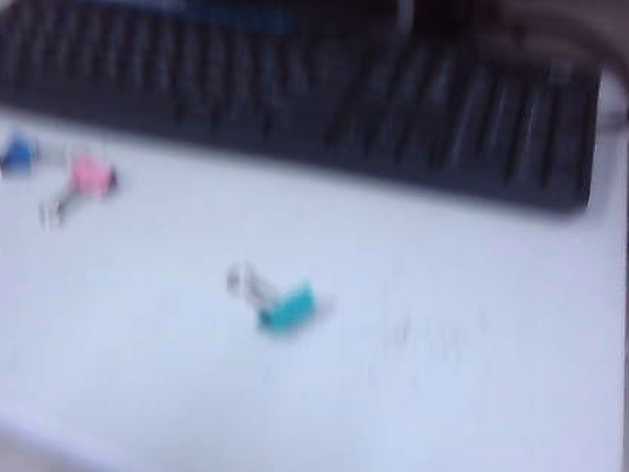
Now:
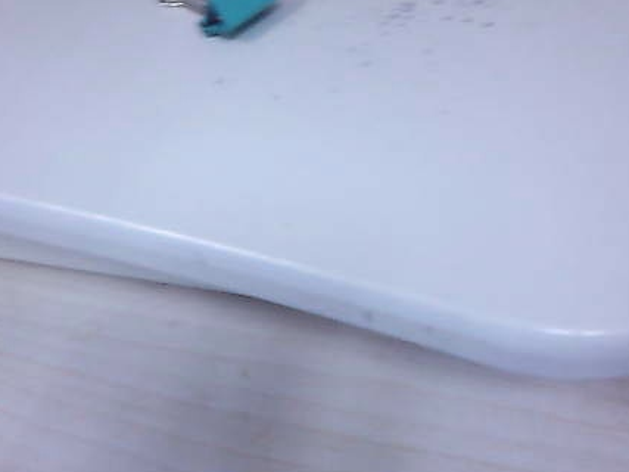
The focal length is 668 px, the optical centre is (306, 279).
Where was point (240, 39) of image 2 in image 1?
[282, 338]
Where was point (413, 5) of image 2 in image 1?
[410, 334]
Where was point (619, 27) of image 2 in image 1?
[551, 388]
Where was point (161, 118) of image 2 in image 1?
[220, 403]
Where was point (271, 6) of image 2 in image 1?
[309, 311]
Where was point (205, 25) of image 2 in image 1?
[259, 323]
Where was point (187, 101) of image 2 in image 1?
[240, 390]
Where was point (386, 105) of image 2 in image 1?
[381, 425]
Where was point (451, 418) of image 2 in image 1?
out of view
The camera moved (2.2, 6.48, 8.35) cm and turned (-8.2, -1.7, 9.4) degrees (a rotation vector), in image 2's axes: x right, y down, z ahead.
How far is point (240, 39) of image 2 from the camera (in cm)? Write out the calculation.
In image 1: (282, 338)
Lens distortion: small
With the camera's turn undone = (282, 338) rotated by (8.2, 1.7, -9.4) degrees = (304, 244)
Disparity in y = 244 - 39 = 205 px
Pixels from centre = 244 - 279 = -35 px
Depth = (focal length * move down - pixels from centre * move ahead) / disparity = (668 * 6.48 - (-35) * 8.35) / 205 = (4328.64 - (-292.25)) / 205 = 4620.89 / 205 = 22.5 cm
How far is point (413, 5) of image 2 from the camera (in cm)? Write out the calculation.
In image 1: (410, 334)
Lens distortion: small
With the camera's turn undone = (410, 334) rotated by (8.2, 1.7, -9.4) degrees = (430, 219)
Disparity in y = 219 - 5 = 214 px
Pixels from centre = 219 - 279 = -60 px
Depth = (focal length * move down - pixels from centre * move ahead) / disparity = (668 * 6.48 - (-60) * 8.35) / 214 = (4328.64 - (-501)) / 214 = 4829.64 / 214 = 22.6 cm
